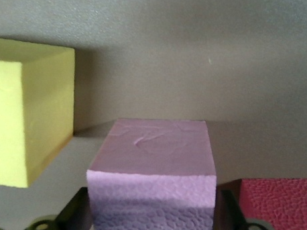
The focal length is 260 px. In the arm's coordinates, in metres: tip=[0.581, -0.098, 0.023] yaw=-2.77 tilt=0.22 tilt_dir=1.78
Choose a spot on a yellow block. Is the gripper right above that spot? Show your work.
Yellow block: pixel (9, 112)
Going straight down, the gripper lands at: (156, 206)
Offset right in the image ≈ -0.059 m
Offset up in the image ≈ 0.074 m
Image right, in the arm's axes = (cos(yaw), sin(yaw)) = (cos(-2.77), sin(-2.77)) = (-0.932, -0.363)
Image up, in the arm's axes = (-sin(yaw), cos(yaw)) = (0.363, -0.932)
Move = offset right * image right + offset up * image up = -0.059 * (-0.932, -0.363) + 0.074 * (0.363, -0.932) = (0.082, -0.048) m
New position = tip + move = (0.581, -0.098) + (0.082, -0.048) = (0.663, -0.146) m
Distance to move = sqrt(0.082^2 + (-0.048)^2) = 0.095 m
Lined up (within 0.02 m)? 0.095 >= 0.02, so no
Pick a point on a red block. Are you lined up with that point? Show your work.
Red block: pixel (304, 212)
Going straight down, the gripper lands at: (156, 206)
Offset right in the image ≈ 0.091 m
Offset up in the image ≈ 0.000 m
Image right, in the arm's axes = (cos(yaw), sin(yaw)) = (cos(-2.77), sin(-2.77)) = (-0.932, -0.363)
Image up, in the arm's axes = (-sin(yaw), cos(yaw)) = (0.363, -0.932)
Move = offset right * image right + offset up * image up = 0.091 * (-0.932, -0.363) + 0.000 * (0.363, -0.932) = (-0.085, -0.033) m
New position = tip + move = (0.581, -0.098) + (-0.085, -0.033) = (0.496, -0.131) m
Distance to move = sqrt((-0.085)^2 + (-0.033)^2) = 0.091 m
Lined up (within 0.02 m)? 0.091 >= 0.02, so no
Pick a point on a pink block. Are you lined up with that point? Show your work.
Pink block: pixel (151, 212)
Going straight down, the gripper lands at: (156, 206)
Offset right in the image ≈ 0.003 m
Offset up in the image ≈ 0.024 m (as if seen from straight overhead; perspective puts the point's pixel below the landing spot)
Image right, in the arm's axes = (cos(yaw), sin(yaw)) = (cos(-2.77), sin(-2.77)) = (-0.932, -0.363)
Image up, in the arm's axes = (-sin(yaw), cos(yaw)) = (0.363, -0.932)
Move = offset right * image right + offset up * image up = 0.003 * (-0.932, -0.363) + 0.024 * (0.363, -0.932) = (0.006, -0.023) m
New position = tip + move = (0.581, -0.098) + (0.006, -0.023) = (0.587, -0.121) m
Distance to move = sqrt(0.006^2 + (-0.023)^2) = 0.024 m
Lined up (within 0.02 m)? 0.024 >= 0.02, so no
